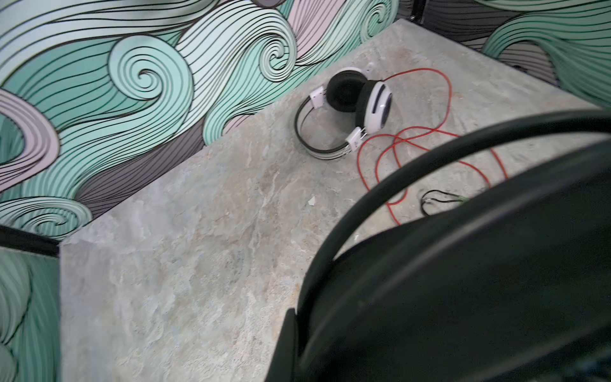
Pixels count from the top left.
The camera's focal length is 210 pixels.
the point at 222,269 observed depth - 0.425 m
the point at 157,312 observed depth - 0.412 m
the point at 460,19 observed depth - 0.599 m
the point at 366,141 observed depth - 0.488 m
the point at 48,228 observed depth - 0.525 m
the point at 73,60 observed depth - 0.370 m
